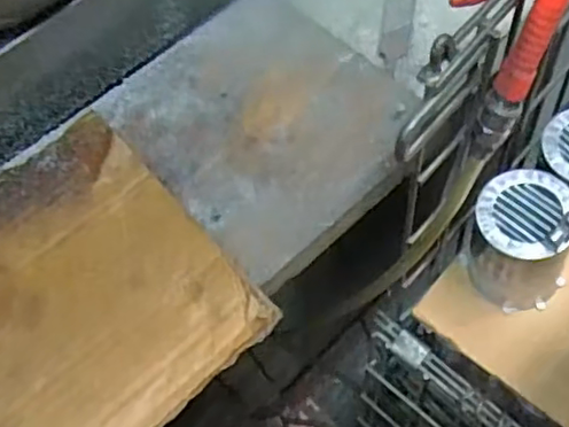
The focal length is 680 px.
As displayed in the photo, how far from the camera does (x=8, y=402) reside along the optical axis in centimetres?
39.7

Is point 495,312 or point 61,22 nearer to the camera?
point 61,22

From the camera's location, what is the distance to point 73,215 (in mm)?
453

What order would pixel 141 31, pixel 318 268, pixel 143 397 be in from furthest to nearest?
pixel 318 268 > pixel 141 31 > pixel 143 397

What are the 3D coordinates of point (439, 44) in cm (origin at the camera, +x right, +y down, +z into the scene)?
(7.9, -8.7, 34.2)

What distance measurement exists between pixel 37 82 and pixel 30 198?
86 millimetres

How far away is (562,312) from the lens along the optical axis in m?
0.626

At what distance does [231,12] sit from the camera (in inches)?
21.33

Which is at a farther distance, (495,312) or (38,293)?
(495,312)

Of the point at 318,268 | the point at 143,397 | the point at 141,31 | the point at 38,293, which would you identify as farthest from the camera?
the point at 318,268

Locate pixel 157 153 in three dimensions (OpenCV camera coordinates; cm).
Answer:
(-8.4, -4.0, 47.1)

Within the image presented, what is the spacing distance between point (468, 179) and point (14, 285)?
1.002 feet

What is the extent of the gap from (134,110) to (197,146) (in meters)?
0.061

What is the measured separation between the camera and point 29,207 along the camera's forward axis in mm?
461

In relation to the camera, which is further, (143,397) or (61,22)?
(61,22)

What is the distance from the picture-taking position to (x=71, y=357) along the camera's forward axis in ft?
1.319

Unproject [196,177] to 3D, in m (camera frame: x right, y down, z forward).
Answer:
(-0.057, -0.024, 0.457)

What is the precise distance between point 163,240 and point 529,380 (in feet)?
1.237

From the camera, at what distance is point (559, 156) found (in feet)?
1.936

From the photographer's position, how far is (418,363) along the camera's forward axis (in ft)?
2.237

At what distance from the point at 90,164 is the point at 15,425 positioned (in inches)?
6.60

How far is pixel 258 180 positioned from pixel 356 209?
0.067 metres

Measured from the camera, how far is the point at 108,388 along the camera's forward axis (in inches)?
15.37
